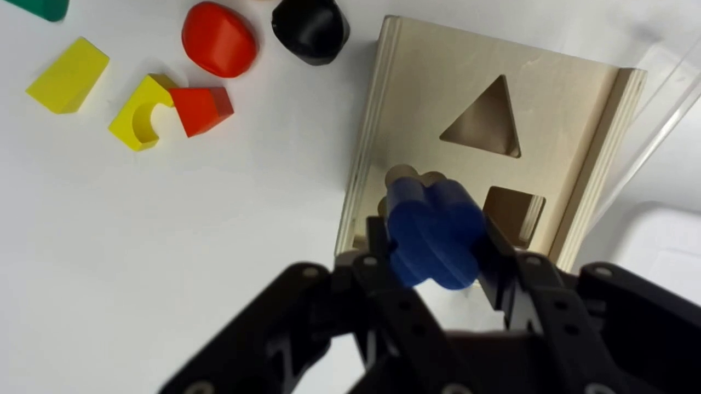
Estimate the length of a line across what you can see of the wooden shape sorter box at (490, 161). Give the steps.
Physical size ≈ 14.0 cm
Edges: (359, 133), (602, 185)
Size in the image = √((602 - 359)² + (185 - 133)²) = 249 px
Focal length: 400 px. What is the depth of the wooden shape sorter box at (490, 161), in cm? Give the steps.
Depth = focal length × physical size / size in the image = 400 × 14.0 / 249 = 22.5 cm
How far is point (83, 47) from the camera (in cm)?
33.7
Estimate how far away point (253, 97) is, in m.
0.35
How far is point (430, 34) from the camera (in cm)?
20.8
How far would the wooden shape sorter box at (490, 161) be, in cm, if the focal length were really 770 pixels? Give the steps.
Depth = focal length × physical size / size in the image = 770 × 14.0 / 249 = 43.3 cm
